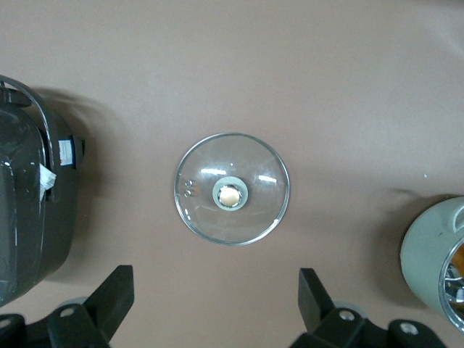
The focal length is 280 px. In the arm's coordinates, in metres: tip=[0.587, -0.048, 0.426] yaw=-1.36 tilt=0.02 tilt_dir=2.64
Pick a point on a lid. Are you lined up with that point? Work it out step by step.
Lid: at (233, 185)
Spot straight below the gripper: (232, 188)
Error right in the image ~ 0.001 m
Error up in the image ~ 0.006 m
Image right, in the arm's axes = (cos(yaw), sin(yaw)) = (cos(-1.36), sin(-1.36)) = (0.209, -0.978)
Image up, in the arm's axes = (-sin(yaw), cos(yaw)) = (0.978, 0.209)
Move = error right * image right + error up * image up = 0.001 * (0.209, -0.978) + 0.006 * (0.978, 0.209) = (0.006, 0.000) m
Target = tip + move = (0.587, -0.048) + (0.006, 0.000) = (0.593, -0.048) m
Length of the move = sqrt(0.006**2 + 0.000**2) = 0.006 m
Lined up (within 0.02 m)? 0.006 < 0.02, so yes
